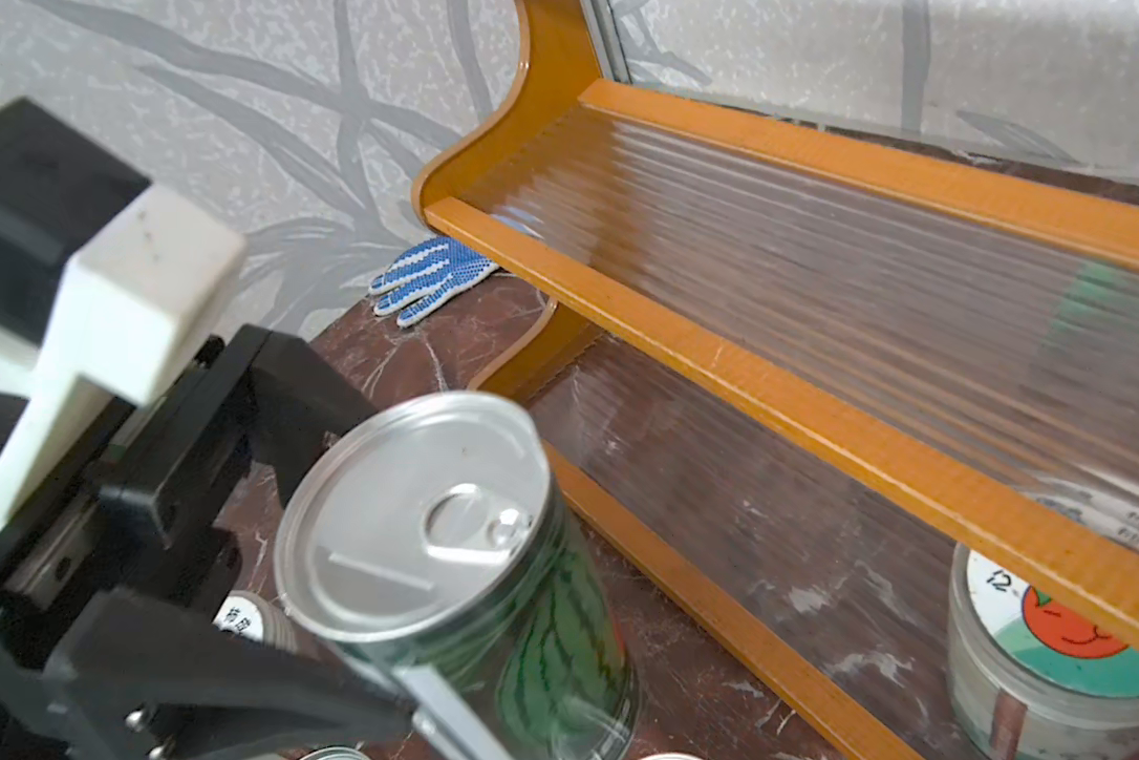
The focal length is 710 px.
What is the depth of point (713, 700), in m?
0.36
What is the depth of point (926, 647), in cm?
34.7
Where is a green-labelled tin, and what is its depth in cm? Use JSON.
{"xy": [428, 557], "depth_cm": 18.3}
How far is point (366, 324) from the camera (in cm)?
68.0
